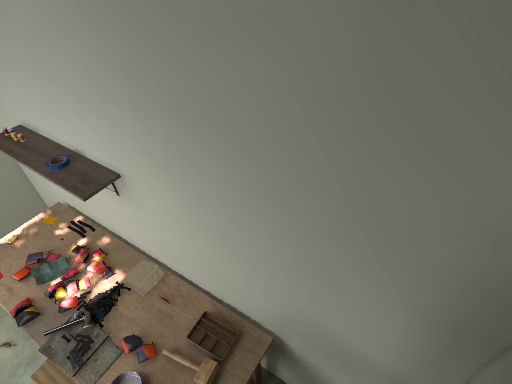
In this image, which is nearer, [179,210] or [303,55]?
[303,55]

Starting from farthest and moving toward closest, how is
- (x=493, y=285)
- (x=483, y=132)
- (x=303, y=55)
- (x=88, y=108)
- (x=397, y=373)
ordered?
(x=88, y=108) > (x=397, y=373) > (x=493, y=285) > (x=303, y=55) > (x=483, y=132)

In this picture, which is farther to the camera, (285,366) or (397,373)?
(285,366)

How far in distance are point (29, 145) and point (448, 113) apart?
2117 millimetres

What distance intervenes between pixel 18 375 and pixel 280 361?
6.170ft

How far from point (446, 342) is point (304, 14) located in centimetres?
103.3

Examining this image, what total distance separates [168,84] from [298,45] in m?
0.489

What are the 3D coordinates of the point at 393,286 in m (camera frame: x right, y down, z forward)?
(0.425, 0.292, 0.972)

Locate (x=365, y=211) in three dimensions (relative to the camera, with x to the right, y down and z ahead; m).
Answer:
(0.299, 0.053, 0.858)

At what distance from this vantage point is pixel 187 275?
77.72 inches

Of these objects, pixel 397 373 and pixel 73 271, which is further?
pixel 73 271

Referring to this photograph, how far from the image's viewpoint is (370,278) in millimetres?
1011

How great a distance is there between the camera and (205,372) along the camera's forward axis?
1531mm

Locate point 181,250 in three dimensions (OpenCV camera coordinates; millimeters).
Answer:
(-422, 331, 1781)

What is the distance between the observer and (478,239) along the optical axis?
72.0 centimetres

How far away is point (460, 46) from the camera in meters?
0.530

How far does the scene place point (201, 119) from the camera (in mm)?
1014

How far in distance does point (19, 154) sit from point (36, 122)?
220 mm

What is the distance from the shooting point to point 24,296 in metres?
1.938

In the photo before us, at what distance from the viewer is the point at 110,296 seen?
1.894 metres

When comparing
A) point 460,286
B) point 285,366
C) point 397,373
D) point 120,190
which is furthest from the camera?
point 285,366

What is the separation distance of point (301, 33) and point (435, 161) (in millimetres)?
394

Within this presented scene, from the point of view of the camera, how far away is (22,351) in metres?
2.359
